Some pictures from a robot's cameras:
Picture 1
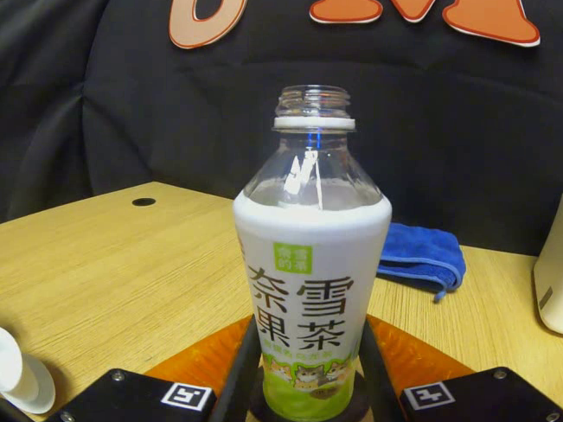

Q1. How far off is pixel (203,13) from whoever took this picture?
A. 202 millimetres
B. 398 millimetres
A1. B. 398 millimetres

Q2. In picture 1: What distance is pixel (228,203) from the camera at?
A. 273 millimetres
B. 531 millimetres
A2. B. 531 millimetres

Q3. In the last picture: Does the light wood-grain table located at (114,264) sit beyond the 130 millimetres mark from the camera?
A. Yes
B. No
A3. A. Yes

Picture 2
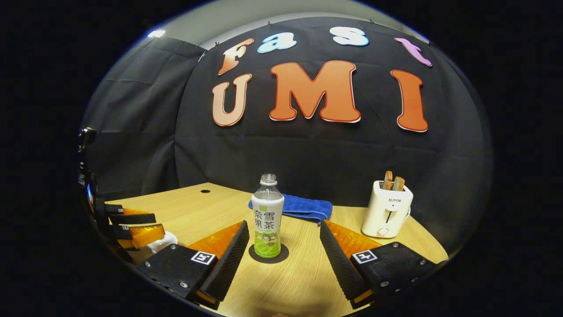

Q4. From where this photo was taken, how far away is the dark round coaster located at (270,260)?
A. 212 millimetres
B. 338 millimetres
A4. A. 212 millimetres

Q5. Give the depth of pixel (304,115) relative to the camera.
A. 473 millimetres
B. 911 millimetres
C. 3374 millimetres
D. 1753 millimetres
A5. A. 473 millimetres

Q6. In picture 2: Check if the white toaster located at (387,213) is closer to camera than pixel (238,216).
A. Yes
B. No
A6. A. Yes

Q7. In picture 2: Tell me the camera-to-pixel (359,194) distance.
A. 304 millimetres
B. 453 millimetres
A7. B. 453 millimetres

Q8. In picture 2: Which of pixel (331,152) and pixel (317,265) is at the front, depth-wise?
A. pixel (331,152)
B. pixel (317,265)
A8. B. pixel (317,265)

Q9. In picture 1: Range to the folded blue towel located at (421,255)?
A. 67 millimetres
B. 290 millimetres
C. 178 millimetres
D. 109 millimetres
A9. B. 290 millimetres

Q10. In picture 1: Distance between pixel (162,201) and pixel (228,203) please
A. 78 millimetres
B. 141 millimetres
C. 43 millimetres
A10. B. 141 millimetres

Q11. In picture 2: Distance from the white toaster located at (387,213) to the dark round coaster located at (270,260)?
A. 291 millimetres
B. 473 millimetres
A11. A. 291 millimetres

